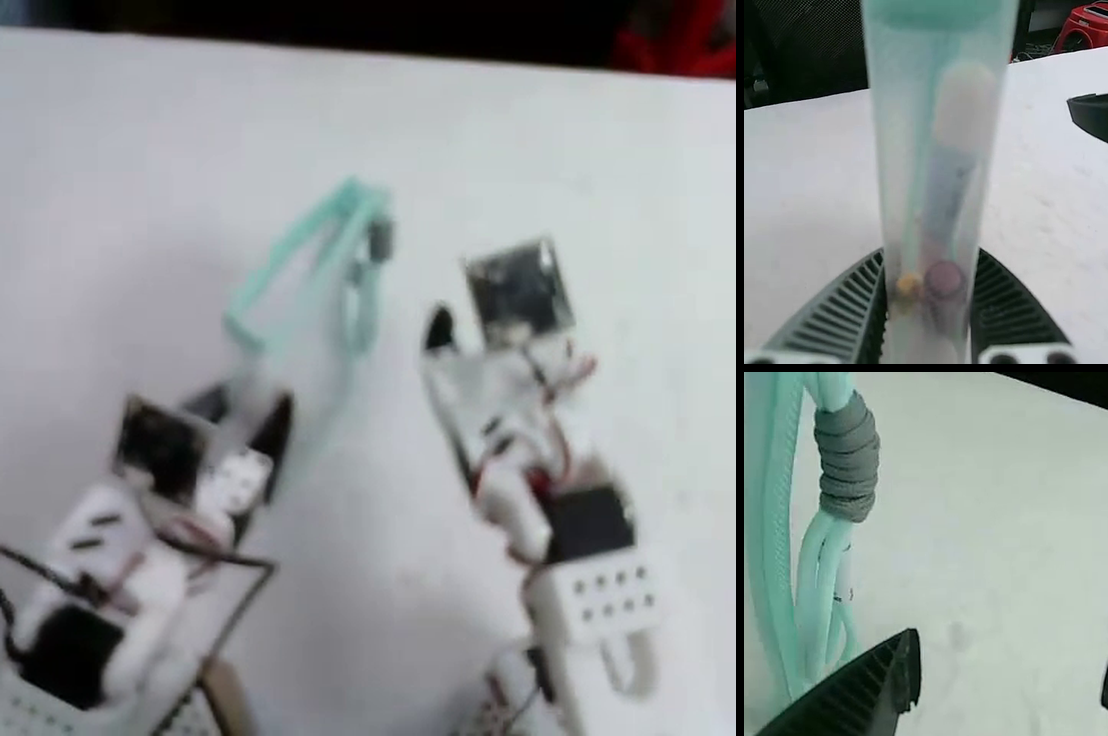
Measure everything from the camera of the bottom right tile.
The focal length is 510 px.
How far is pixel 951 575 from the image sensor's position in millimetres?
300

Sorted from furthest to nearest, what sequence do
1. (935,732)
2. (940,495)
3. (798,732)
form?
(940,495) → (935,732) → (798,732)

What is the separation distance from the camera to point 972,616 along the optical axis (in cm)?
28.5

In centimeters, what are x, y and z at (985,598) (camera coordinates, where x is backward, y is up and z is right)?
(-29.2, -2.6, 3.4)

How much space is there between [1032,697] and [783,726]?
0.186 meters

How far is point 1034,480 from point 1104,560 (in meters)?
0.075

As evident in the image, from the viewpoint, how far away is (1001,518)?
0.329 metres

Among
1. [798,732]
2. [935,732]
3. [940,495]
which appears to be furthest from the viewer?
[940,495]

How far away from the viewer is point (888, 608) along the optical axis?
0.934 ft

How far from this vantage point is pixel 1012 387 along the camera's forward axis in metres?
0.415

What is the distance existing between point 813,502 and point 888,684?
0.239 m

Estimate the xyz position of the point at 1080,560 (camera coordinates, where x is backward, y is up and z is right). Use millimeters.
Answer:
(-312, -4, 96)

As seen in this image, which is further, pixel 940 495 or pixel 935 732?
pixel 940 495

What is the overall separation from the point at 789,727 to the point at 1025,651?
19.6cm

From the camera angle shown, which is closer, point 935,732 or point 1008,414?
point 935,732

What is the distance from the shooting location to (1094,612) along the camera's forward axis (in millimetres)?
290

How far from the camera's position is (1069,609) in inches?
11.45

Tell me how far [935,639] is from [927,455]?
0.144m

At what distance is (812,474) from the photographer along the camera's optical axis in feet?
1.131

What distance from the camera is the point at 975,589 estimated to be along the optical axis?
0.295 m

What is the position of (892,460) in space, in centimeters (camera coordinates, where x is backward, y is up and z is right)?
(-35.6, 6.4, -2.3)

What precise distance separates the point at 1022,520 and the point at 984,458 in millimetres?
60
